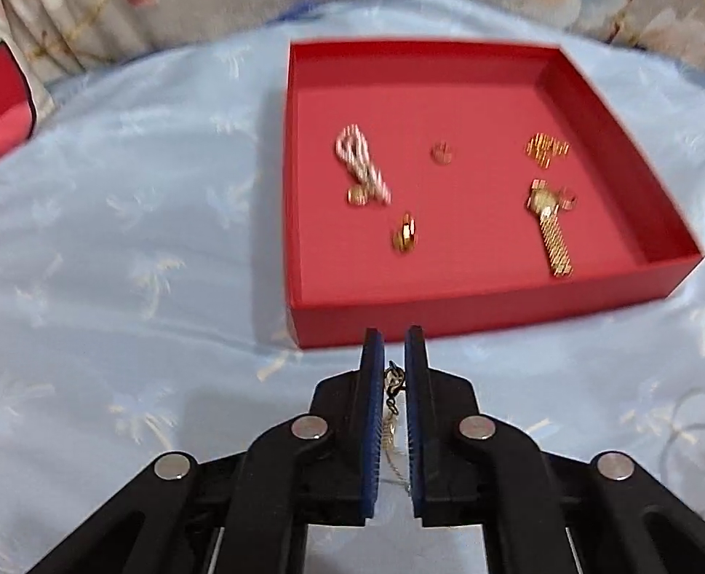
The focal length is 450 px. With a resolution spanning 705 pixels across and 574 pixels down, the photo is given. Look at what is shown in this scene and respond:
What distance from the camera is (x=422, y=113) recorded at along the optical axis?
0.339m

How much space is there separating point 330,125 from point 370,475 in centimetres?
30.1

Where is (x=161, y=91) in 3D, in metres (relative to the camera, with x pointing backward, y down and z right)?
(-0.360, -0.174, -0.182)

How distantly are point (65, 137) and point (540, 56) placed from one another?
1.424ft

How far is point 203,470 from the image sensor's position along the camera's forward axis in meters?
0.072

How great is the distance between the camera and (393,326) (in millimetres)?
216

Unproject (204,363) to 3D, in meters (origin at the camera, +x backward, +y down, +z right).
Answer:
(-0.224, 0.042, -0.078)

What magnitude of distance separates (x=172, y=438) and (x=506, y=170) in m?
0.280

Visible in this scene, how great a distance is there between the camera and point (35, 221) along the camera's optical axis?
0.284 meters

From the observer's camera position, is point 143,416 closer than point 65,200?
Yes

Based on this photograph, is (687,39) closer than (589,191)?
No

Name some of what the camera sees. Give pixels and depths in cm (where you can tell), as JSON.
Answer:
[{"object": "thin chain necklace", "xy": [393, 406]}, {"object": "gold watch", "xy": [550, 224], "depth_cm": 27.5}, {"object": "red tray", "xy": [669, 216], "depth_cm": 23.5}]

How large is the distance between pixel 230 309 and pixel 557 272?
0.645ft

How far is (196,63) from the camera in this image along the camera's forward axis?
1.259ft

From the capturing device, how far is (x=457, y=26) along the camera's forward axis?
15.10 inches

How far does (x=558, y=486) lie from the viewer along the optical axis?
2.58 inches

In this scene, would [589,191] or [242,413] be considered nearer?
[242,413]

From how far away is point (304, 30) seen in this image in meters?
0.396
